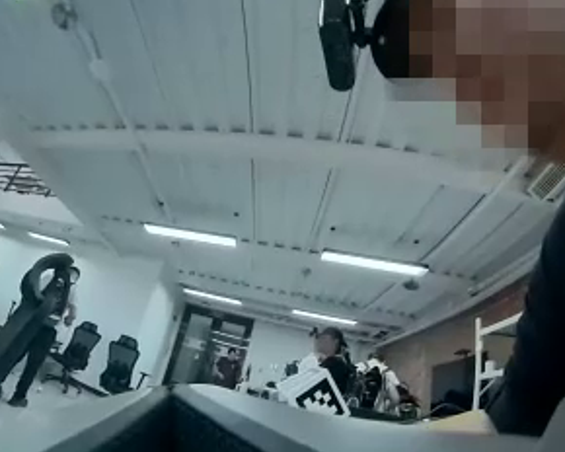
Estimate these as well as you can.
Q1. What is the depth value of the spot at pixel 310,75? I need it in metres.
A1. 2.02m, roughly.

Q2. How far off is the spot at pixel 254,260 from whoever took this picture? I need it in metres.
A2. Maybe 4.75m.

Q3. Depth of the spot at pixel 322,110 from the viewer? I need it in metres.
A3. 2.28m or so.

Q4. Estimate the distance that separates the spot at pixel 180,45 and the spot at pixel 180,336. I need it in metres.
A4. 5.15m

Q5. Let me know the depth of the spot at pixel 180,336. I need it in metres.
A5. 5.37m or so.

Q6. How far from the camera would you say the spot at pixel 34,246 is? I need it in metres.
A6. Close to 4.27m.

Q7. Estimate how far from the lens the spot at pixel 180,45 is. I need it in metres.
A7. 1.82m, roughly.

